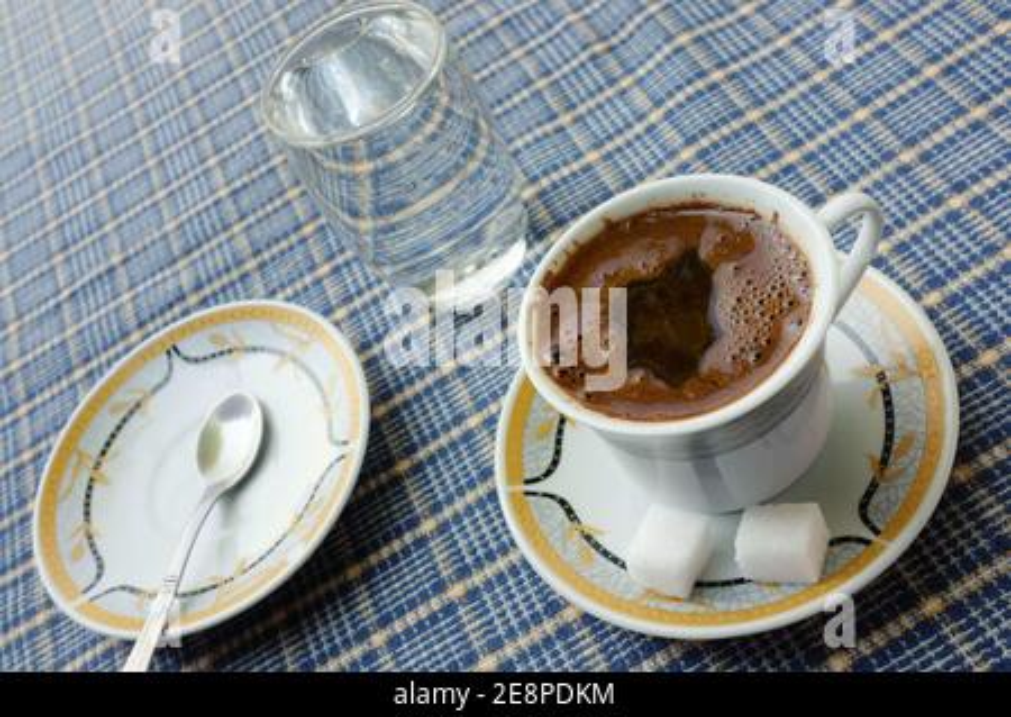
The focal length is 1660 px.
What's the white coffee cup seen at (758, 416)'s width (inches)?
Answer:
2.8
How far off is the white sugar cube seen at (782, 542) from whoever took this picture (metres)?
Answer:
0.363
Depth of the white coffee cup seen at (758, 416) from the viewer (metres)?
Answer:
0.359
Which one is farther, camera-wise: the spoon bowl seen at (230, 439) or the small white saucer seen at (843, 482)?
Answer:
spoon bowl
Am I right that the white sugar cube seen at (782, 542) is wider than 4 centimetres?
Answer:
Nope
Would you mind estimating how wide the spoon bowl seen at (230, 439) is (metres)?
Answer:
0.016
